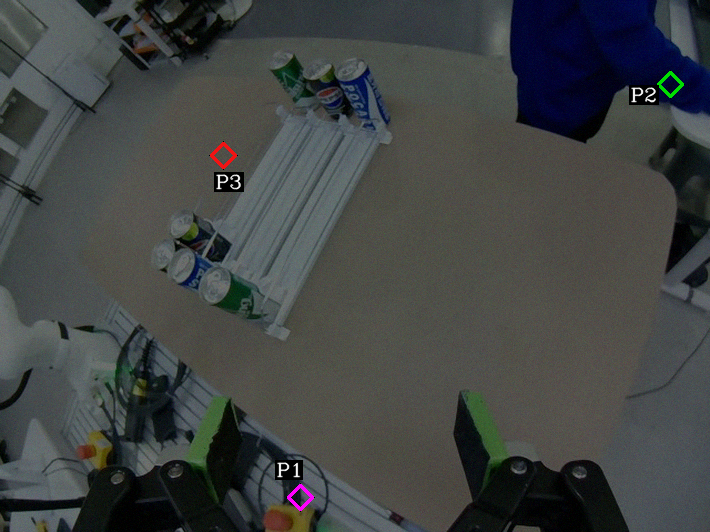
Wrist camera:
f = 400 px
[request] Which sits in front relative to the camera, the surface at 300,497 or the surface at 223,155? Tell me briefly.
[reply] Should be the surface at 300,497.
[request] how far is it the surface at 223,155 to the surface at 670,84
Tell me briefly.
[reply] I get 847 millimetres.
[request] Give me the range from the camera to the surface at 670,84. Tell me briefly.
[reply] Its depth is about 441 millimetres.
